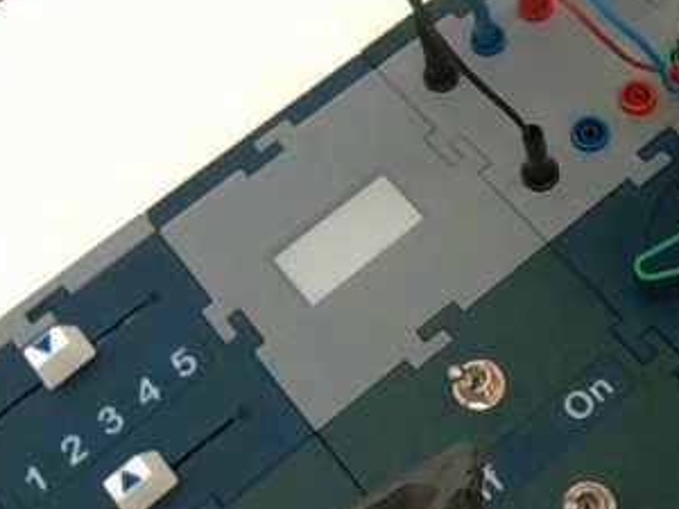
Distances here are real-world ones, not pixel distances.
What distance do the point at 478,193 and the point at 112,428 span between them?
14.6 centimetres

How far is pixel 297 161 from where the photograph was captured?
1.204 feet

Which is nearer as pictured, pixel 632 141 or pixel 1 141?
pixel 632 141

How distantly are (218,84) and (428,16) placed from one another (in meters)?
0.17

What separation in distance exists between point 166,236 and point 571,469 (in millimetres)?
166

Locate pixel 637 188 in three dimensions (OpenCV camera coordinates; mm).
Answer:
(102, -23, 327)

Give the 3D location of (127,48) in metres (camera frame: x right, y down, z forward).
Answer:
(-0.100, -0.100, 0.516)

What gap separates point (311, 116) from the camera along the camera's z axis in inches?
14.72

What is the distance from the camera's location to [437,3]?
1.254ft

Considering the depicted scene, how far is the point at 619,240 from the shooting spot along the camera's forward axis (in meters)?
0.32

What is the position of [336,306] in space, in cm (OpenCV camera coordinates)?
(0.0, 1.8, 33.9)

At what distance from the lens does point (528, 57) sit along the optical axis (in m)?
0.36

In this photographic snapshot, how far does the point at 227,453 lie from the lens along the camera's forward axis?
326mm

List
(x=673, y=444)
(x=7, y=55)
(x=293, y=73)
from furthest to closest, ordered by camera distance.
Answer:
(x=7, y=55) > (x=293, y=73) > (x=673, y=444)

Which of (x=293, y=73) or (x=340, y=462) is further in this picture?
(x=293, y=73)

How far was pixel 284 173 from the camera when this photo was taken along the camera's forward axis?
0.37 meters

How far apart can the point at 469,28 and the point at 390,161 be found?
63 mm

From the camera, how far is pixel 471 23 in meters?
0.37

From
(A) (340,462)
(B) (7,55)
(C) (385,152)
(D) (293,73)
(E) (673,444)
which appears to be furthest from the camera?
(B) (7,55)

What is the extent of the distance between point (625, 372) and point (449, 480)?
0.20m

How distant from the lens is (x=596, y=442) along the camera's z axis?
0.29 m

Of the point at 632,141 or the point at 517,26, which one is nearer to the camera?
the point at 632,141

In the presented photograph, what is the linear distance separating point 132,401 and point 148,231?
6.4 cm
